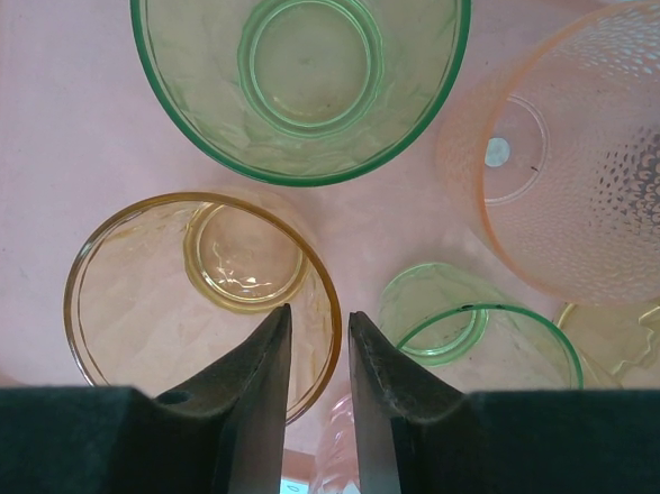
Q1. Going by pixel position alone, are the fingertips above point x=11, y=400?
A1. yes

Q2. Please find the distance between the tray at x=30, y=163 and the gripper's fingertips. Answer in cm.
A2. 16.2

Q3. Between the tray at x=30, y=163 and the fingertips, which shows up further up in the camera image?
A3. the tray at x=30, y=163

